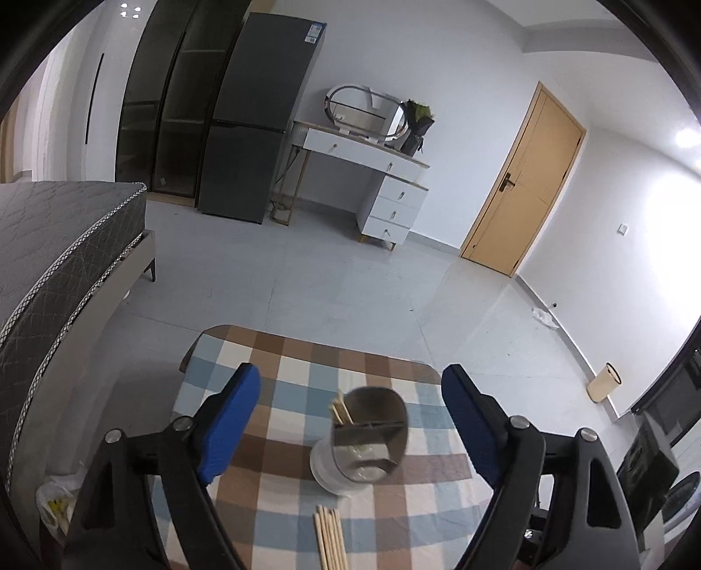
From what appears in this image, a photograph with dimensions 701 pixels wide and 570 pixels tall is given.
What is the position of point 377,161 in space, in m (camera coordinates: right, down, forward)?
(0.172, -0.868, 1.539)

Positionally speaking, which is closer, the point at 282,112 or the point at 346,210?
the point at 282,112

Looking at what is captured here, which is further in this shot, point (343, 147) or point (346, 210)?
point (346, 210)

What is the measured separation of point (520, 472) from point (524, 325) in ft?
7.876

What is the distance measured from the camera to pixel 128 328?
2.463 feet

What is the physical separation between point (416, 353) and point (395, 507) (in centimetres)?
92.1

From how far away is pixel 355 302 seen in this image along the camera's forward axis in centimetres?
139.1

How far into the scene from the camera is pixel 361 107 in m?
1.641

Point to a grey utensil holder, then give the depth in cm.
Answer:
(366, 439), 33.5 cm

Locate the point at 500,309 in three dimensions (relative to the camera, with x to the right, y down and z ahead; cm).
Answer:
(126.0, 8.6, 200.3)

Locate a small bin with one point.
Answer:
(605, 382)

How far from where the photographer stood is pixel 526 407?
3.831 feet

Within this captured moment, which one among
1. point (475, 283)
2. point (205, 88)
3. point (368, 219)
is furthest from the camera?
point (475, 283)

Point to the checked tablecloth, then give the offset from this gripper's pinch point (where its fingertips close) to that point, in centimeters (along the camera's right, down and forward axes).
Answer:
(289,382), offset (-11.5, 12.5, 36.6)

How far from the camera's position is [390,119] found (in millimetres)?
1716

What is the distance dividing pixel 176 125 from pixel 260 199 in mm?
822

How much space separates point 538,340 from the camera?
6.085 feet

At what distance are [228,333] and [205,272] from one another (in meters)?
0.780

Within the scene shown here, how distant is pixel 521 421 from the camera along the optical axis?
0.236ft

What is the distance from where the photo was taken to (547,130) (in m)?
1.746
